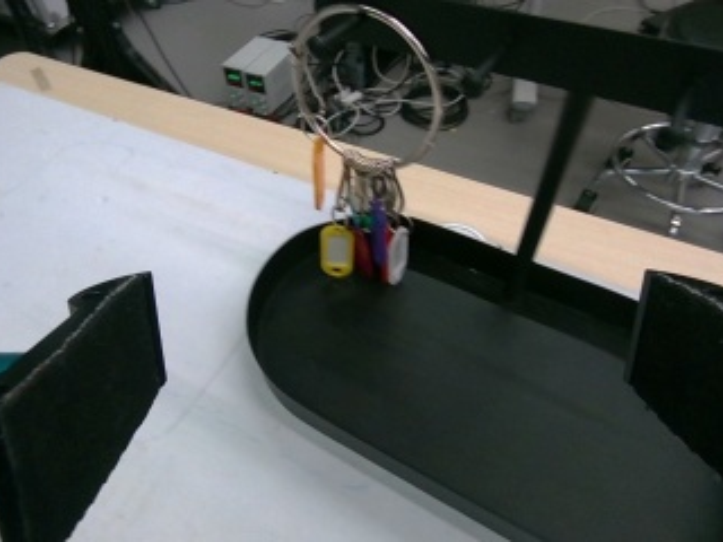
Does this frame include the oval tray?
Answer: yes
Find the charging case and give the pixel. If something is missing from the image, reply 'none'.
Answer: none
